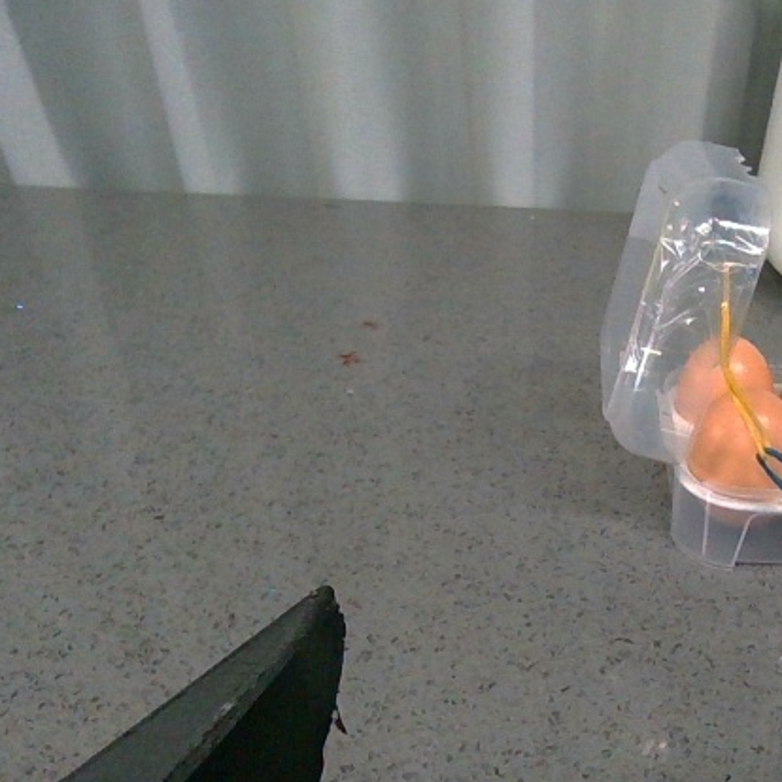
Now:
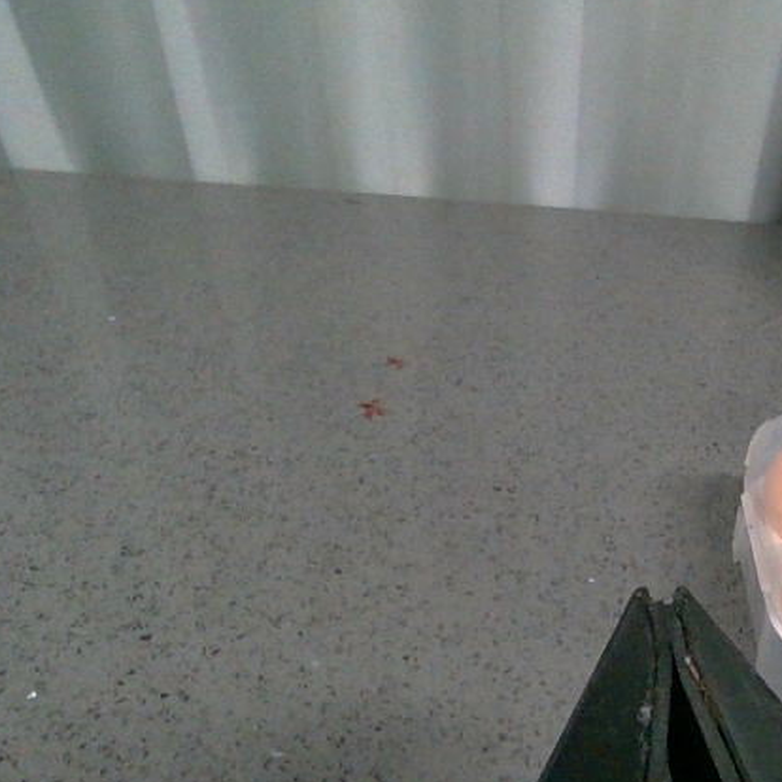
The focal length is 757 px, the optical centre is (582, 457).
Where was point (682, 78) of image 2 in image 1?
[626, 84]
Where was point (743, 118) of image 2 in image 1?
[683, 119]
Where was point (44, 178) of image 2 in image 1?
[44, 193]
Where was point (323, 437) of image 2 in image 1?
[307, 380]
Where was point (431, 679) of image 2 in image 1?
[399, 539]
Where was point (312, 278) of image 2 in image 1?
[295, 265]
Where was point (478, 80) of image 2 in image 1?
[443, 91]
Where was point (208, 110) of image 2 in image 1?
[197, 125]
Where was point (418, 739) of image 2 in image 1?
[387, 577]
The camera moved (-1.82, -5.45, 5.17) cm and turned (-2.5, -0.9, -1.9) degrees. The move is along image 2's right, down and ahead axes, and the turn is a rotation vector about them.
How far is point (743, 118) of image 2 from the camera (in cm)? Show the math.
Same point in image 1: (683, 119)
Lens distortion: small
Without the rotation = (683, 119) rotated by (2.5, 0.9, 1.9) degrees = (709, 82)
Shift in y = 82 - 118 = -36 px
Pixels from centre = 82 - 457 = -375 px
Depth = (focal length * move down - pixels from centre * move ahead) / shift = (757 * (-5.45) - (-375) * 5.17) / (-36) = (-4125.65 - (-1938.75)) / (-36) = -2186.9 / (-36) = 60.7 cm
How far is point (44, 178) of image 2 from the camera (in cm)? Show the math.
Same point in image 1: (44, 193)
Lens distortion: small
Without the rotation = (44, 193) rotated by (2.5, 0.9, 1.9) degrees = (62, 141)
Shift in y = 141 - 178 = -37 px
Pixels from centre = 141 - 457 = -316 px
Depth = (focal length * move down - pixels from centre * move ahead) / shift = (757 * (-5.45) - (-316) * 5.17) / (-37) = (-4125.65 - (-1633.72)) / (-37) = -2491.93 / (-37) = 67.3 cm
